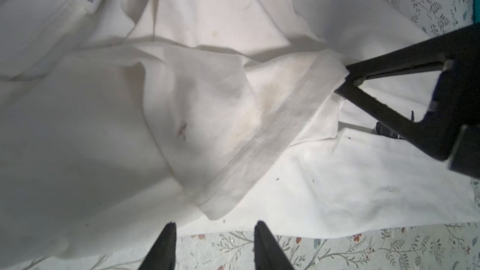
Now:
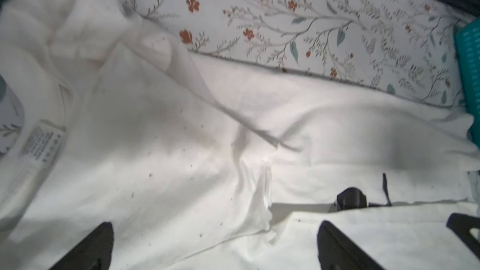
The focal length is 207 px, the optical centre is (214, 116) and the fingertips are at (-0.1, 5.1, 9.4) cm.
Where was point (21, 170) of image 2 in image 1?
[60, 4]
